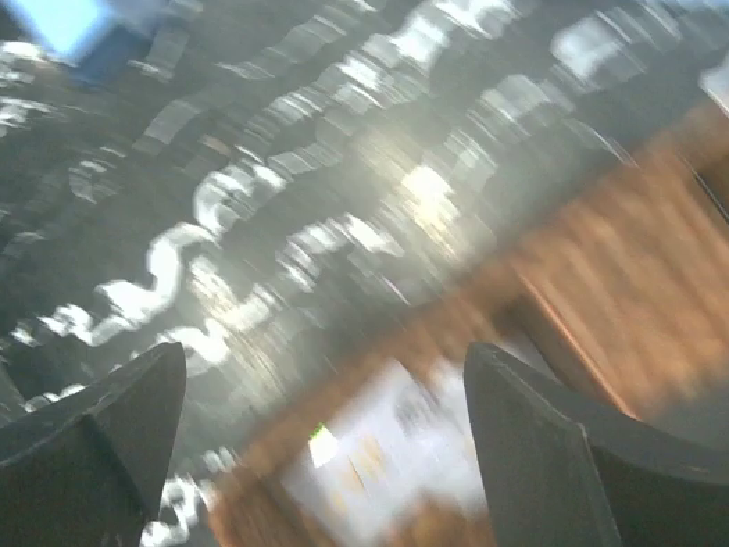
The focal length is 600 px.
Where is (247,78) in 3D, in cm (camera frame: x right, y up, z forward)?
(-6.0, 9.9, 30.3)

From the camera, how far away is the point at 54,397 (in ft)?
1.01

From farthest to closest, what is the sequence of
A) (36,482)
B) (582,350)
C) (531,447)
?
1. (582,350)
2. (531,447)
3. (36,482)

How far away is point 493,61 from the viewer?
300 millimetres

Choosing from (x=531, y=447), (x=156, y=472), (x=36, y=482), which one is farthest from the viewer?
(x=156, y=472)

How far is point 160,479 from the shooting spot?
0.13m

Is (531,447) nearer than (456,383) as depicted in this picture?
Yes

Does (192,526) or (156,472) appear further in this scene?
(192,526)

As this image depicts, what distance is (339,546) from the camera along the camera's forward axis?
0.981 feet

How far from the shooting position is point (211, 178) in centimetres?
30.4

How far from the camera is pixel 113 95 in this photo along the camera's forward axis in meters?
0.30

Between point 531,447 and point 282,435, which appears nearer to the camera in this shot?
point 531,447

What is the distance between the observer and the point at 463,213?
0.988ft

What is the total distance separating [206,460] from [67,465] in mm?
239

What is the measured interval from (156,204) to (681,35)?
272mm

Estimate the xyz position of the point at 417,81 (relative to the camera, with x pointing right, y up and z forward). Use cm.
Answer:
(2.6, 9.5, 30.1)

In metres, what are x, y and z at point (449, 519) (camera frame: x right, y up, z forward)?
(0.041, -0.121, 0.297)

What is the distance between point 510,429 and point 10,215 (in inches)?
11.62

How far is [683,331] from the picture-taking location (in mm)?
297

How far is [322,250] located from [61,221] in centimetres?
13.8

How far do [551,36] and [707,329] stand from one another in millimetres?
160

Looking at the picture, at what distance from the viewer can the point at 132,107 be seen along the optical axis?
0.30 m

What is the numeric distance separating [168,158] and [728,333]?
0.29 meters
